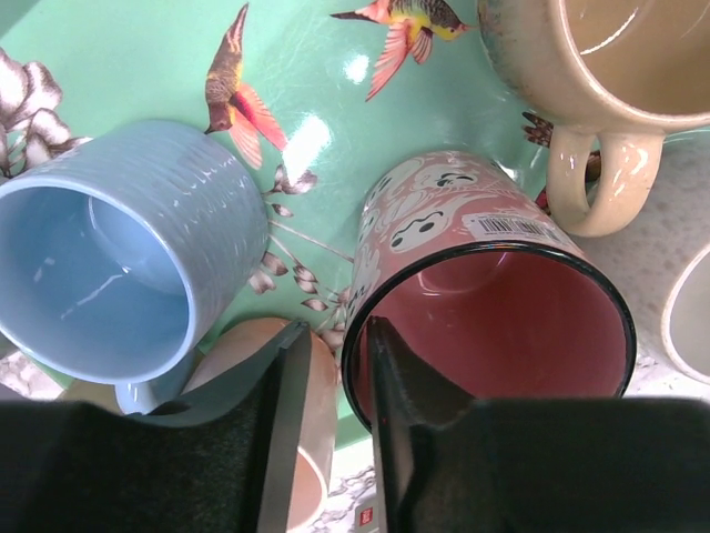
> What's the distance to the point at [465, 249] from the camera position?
roughly 11.2 cm
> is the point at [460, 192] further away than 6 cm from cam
yes
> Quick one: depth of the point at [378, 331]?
roughly 12.4 cm
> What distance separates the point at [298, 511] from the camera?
roughly 22.0 cm
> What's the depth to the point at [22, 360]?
roughly 30.3 cm
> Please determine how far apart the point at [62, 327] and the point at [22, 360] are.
roughly 15.8 cm
